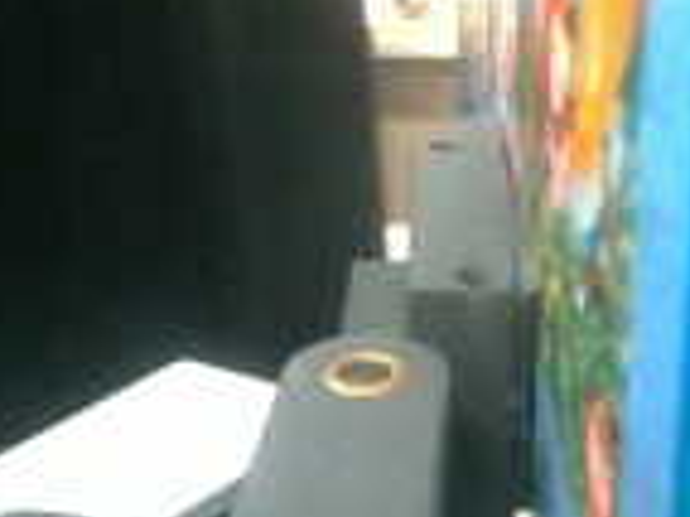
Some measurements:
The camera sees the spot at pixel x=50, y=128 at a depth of 1.52 m.
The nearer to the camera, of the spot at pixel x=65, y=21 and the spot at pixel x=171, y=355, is the spot at pixel x=65, y=21.
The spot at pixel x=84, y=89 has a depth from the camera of 1.55 m.
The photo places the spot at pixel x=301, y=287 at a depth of 1.72 m.
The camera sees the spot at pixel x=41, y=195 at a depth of 1.52 m.
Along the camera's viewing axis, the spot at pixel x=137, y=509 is 0.60 m out.
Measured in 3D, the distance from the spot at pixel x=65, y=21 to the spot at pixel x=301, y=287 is 0.55 m.
